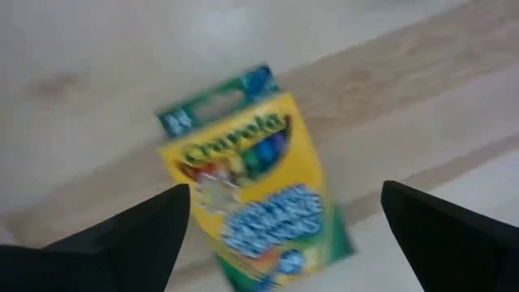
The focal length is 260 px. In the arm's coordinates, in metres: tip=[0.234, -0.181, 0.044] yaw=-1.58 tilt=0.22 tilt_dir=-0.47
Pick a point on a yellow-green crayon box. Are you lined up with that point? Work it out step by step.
Yellow-green crayon box: at (255, 178)
Spot straight below the gripper: (276, 176)
Offset right in the picture ≈ -0.011 m
Offset up in the picture ≈ -0.001 m
Picture right, in the arm's axes = (cos(yaw), sin(yaw)) = (cos(-1.58), sin(-1.58)) = (-0.009, -1.000)
Picture up, in the arm's axes = (-sin(yaw), cos(yaw)) = (1.000, -0.009)
Move = offset right · picture right + offset up · picture up = -0.011 · (-0.009, -1.000) + (-0.001) · (1.000, -0.009) = (-0.001, 0.011) m
Target = tip + move = (0.234, -0.181) + (-0.001, 0.011) = (0.233, -0.170) m
Distance to move = √((-0.001)² + 0.011²) = 0.011 m
Lined up (within 0.02 m)? 0.011 < 0.02, so yes
